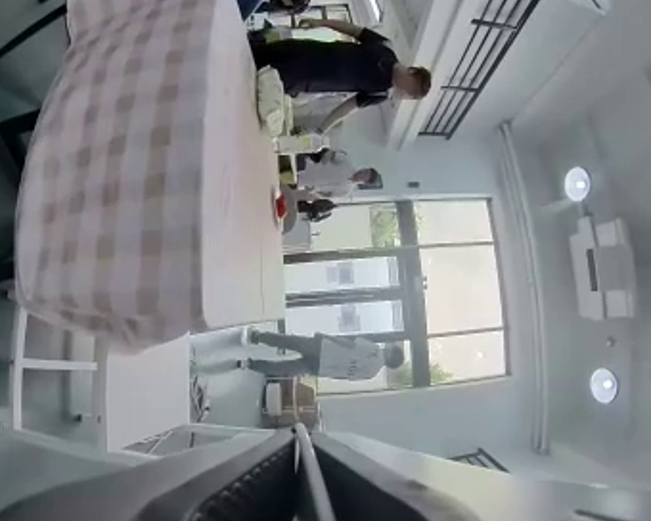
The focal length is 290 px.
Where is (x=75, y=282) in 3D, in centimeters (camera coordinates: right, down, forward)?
(-32.1, 2.1, 29.6)

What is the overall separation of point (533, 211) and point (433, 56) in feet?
10.592

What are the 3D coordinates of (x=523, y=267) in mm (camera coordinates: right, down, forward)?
(3692, 54, 4874)

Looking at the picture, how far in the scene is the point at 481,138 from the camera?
5.310 metres

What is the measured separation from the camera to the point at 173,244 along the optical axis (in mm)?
306

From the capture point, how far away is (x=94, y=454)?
15.86 inches

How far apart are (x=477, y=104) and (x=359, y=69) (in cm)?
377.2

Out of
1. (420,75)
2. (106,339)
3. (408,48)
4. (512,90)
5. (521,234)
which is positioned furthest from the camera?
(521,234)

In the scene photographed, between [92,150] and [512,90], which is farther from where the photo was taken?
[512,90]

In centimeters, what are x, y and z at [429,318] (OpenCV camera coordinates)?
(185.8, 100.8, 491.3)

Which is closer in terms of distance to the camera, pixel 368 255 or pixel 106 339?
pixel 106 339

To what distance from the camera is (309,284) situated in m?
4.988

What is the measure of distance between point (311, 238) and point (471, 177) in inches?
129.55

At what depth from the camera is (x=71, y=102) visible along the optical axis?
1.114ft

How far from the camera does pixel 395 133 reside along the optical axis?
15.923 feet

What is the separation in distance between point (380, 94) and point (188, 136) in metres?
2.010

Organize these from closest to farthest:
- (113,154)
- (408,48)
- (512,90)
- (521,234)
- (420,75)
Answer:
(113,154)
(420,75)
(408,48)
(512,90)
(521,234)

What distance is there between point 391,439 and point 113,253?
5200 millimetres

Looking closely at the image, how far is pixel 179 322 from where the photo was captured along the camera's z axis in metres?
0.295

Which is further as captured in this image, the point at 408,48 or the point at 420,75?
the point at 408,48

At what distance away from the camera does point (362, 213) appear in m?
5.183

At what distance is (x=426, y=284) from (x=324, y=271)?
1819mm

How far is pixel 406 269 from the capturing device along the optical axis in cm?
504.6
